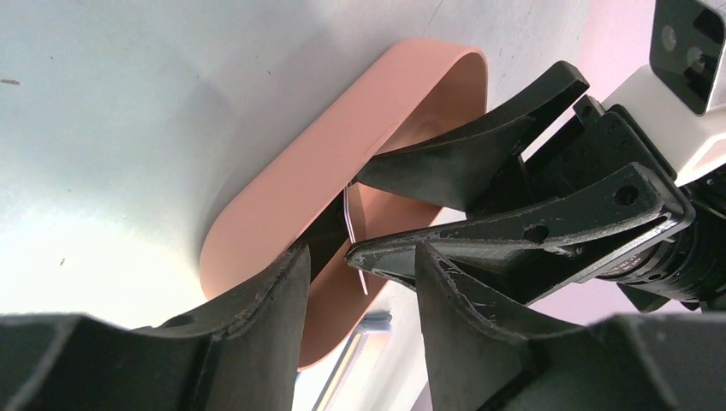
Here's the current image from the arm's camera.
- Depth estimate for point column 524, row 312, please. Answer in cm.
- Somewhere near 7.8 centimeters.
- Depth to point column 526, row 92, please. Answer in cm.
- 18.7 centimeters.
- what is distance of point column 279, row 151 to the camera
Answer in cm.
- Looks like 17.1 centimeters.
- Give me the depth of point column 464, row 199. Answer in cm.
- That's 22.3 centimeters.
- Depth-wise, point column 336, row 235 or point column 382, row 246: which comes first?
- It looks like point column 382, row 246 is nearer.
